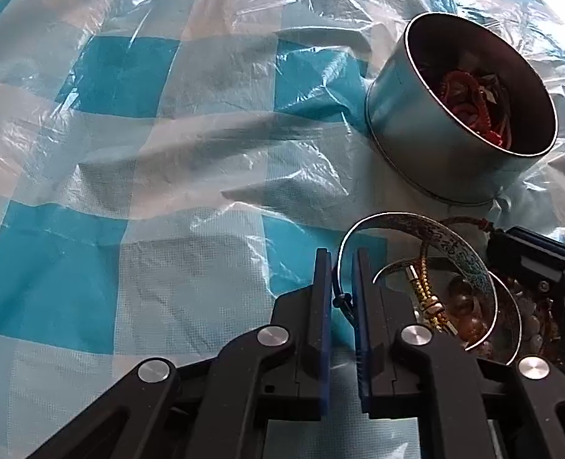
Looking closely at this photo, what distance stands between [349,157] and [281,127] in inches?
1.33

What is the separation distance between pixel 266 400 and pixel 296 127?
128 mm

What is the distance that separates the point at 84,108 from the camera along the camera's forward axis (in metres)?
0.160

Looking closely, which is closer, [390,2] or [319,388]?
[319,388]

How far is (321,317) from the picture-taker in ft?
0.304

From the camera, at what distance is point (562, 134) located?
20.2 cm

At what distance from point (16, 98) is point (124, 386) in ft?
0.494

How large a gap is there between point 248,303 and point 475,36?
191 mm

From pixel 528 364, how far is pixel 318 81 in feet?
0.531

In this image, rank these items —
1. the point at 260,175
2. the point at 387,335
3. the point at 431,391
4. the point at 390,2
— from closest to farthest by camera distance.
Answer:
the point at 431,391 < the point at 387,335 < the point at 260,175 < the point at 390,2

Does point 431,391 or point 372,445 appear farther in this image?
point 372,445

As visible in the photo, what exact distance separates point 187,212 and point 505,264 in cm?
13.6

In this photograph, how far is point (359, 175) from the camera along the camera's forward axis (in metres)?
0.167

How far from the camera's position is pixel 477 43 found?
0.605ft

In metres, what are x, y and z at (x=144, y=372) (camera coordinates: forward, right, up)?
(0.075, -0.030, -0.031)

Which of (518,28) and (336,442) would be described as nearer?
(336,442)

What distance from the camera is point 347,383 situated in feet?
0.363

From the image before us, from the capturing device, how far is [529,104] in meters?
0.178

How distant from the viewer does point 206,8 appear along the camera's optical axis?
198 mm

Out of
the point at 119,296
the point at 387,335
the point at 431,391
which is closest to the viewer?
the point at 431,391

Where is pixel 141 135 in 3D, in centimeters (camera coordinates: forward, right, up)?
(16.0, -6.4, 4.0)

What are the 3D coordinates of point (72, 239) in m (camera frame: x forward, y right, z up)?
(0.134, -0.082, -0.007)

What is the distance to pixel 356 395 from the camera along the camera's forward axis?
10.8 cm
